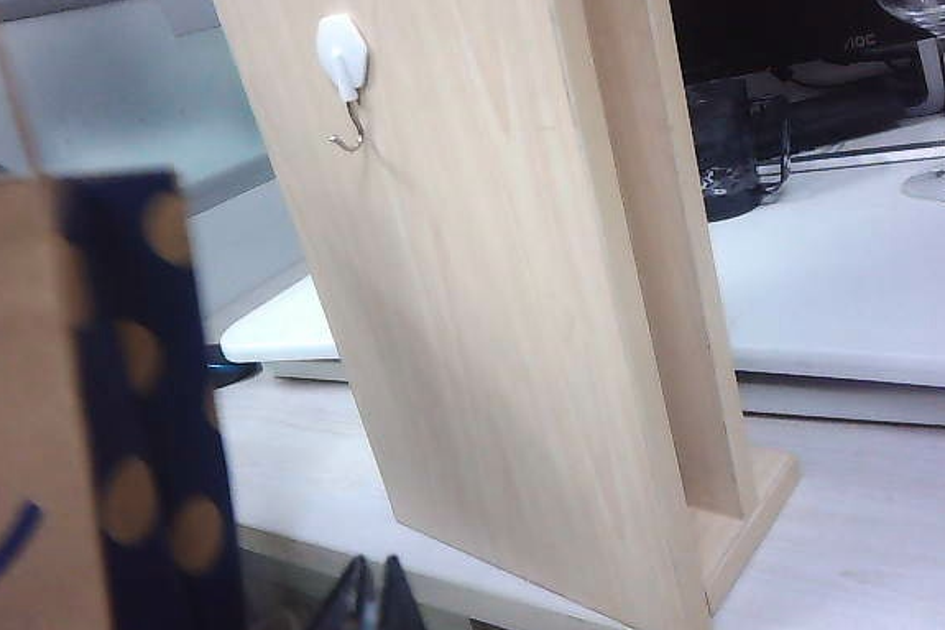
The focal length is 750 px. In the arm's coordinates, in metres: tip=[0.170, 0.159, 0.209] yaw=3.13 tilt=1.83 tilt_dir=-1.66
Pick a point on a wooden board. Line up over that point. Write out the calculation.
Wooden board: pixel (467, 242)
Where the gripper would land: below the picture
Offset right in the picture ≈ 0.009 m
Offset up in the picture ≈ 0.225 m
Picture right, in the arm's axes = (cos(yaw), sin(yaw)) = (cos(3.13), sin(3.13)) = (-1.000, 0.012)
Picture up, in the arm's axes = (-sin(yaw), cos(yaw)) = (-0.012, -1.000)
Move = offset right · picture right + offset up · picture up = 0.009 · (-1.000, 0.012) + 0.225 · (-0.012, -1.000) = (-0.012, -0.225) m
Target = tip + move = (0.170, 0.159) + (-0.012, -0.225) = (0.158, -0.066) m
Length of the move = √((-0.012)² + (-0.225)²) = 0.225 m
Lined up before the move (within 0.02 m)? 0.225 ≥ 0.02, so no
